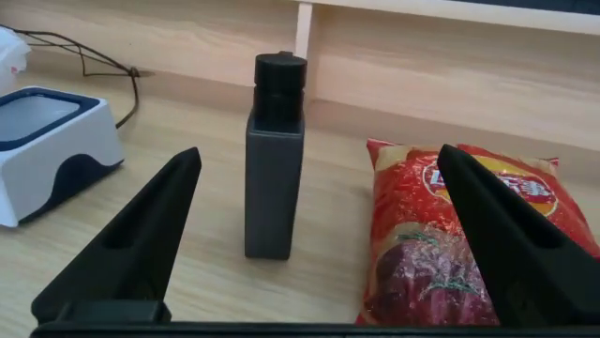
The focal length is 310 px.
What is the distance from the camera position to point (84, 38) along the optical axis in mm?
625

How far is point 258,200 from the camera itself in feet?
0.621

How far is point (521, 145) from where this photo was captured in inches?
17.66

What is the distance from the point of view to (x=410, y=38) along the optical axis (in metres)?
0.447

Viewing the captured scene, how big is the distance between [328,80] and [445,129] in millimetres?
201

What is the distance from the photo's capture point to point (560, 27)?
31.9 centimetres

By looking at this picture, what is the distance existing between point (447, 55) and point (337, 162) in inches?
9.88

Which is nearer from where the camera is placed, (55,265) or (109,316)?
(109,316)

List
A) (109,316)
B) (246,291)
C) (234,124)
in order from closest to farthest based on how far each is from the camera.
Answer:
(109,316) → (246,291) → (234,124)

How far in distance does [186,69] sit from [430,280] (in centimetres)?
58.4

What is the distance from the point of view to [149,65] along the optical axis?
614mm

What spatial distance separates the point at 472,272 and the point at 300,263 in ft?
0.375

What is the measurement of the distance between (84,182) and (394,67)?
0.428m

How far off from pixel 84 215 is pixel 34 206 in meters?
0.032

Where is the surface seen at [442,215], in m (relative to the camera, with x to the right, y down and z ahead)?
(0.086, 0.028, 0.183)

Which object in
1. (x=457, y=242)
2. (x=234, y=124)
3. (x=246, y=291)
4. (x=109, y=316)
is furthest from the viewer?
(x=234, y=124)

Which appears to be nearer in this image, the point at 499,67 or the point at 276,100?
the point at 276,100

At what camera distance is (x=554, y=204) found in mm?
191

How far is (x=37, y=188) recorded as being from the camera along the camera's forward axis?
0.225m

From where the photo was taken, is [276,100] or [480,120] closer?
[276,100]

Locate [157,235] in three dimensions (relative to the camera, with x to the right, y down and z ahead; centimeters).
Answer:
(-3.7, 1.8, 8.2)

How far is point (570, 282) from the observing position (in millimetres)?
64

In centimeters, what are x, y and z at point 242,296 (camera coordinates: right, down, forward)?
(-3.6, 8.2, 19.7)
